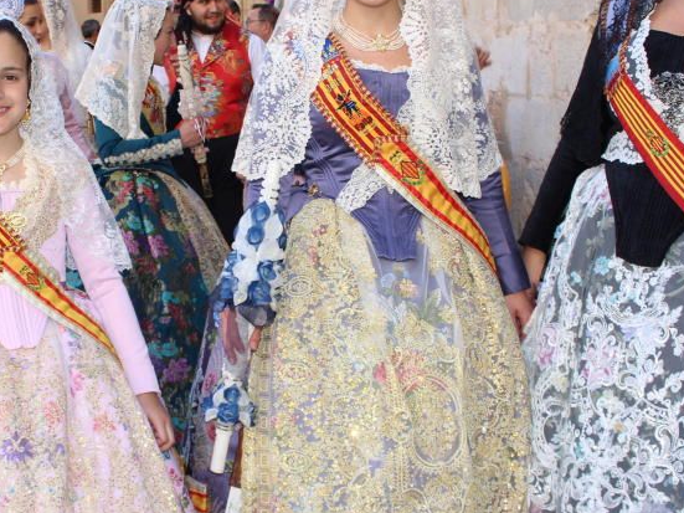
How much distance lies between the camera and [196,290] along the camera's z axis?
4.08 metres

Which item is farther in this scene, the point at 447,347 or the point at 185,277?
the point at 185,277

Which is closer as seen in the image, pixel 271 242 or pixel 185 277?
pixel 271 242

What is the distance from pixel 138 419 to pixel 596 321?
44.3 inches

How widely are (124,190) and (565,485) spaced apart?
2.30 metres

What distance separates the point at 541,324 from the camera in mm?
2599

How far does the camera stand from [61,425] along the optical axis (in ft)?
8.00

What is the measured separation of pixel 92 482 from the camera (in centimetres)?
241

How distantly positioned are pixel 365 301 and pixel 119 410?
67 centimetres

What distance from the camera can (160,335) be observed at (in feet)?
12.9

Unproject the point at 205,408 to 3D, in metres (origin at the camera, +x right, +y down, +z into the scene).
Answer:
(-0.35, 0.39, 2.67)

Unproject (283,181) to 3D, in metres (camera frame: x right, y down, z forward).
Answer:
(-0.15, -0.19, 2.68)

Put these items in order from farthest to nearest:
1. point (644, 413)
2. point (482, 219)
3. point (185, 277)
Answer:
point (185, 277) > point (482, 219) > point (644, 413)

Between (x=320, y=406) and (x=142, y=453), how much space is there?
463mm

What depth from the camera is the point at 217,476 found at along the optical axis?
3014 millimetres

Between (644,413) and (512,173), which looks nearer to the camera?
(644,413)

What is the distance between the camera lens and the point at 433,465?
96.2 inches

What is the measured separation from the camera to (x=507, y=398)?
256 cm

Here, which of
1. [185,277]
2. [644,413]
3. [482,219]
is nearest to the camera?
[644,413]

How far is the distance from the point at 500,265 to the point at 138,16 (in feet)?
7.37

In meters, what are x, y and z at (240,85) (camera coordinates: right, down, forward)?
(-0.47, -0.79, 4.69)

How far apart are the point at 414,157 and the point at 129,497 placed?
1095 mm

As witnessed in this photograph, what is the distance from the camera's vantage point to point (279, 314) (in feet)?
8.47
